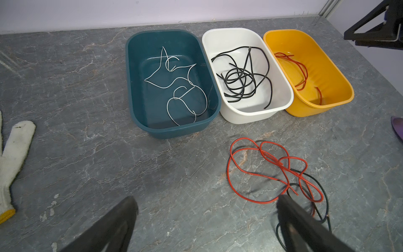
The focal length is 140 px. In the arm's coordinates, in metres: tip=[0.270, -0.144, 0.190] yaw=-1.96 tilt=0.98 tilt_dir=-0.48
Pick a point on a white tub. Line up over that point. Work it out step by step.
White tub: at (240, 113)
Spot straight below the gripper: (189, 207)
Gap right in the picture ~ 0.085 m
Gap up in the picture ~ 0.144 m
Picture right, in the arm's axes = (cos(yaw), sin(yaw)) = (cos(-1.96), sin(-1.96)) = (-0.379, -0.925)
Picture up, in the arm's axes = (-sin(yaw), cos(yaw)) = (0.925, -0.379)
Move = gap right * picture right + gap up * picture up = 0.085 * (-0.379, -0.925) + 0.144 * (0.925, -0.379) = (0.101, -0.133) m
Target = tip + move = (0.270, -0.144) + (0.101, -0.133) = (0.371, -0.277) m
Length of the move = sqrt(0.101**2 + (-0.133)**2) = 0.167 m
Lined up to begin with (within 0.02 m)? 0.167 >= 0.02, so no
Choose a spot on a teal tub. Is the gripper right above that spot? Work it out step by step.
Teal tub: at (170, 130)
Spot straight below the gripper: (189, 207)
Gap right in the picture ~ -0.039 m
Gap up in the picture ~ 0.103 m
Picture right, in the arm's axes = (cos(yaw), sin(yaw)) = (cos(-1.96), sin(-1.96)) = (-0.379, -0.925)
Picture up, in the arm's axes = (-sin(yaw), cos(yaw)) = (0.925, -0.379)
Move = gap right * picture right + gap up * picture up = -0.039 * (-0.379, -0.925) + 0.103 * (0.925, -0.379) = (0.110, -0.003) m
Target = tip + move = (0.270, -0.144) + (0.110, -0.003) = (0.380, -0.147) m
Length of the move = sqrt(0.110**2 + (-0.003)**2) = 0.110 m
Lined up (within 0.02 m)? 0.110 >= 0.02, so no
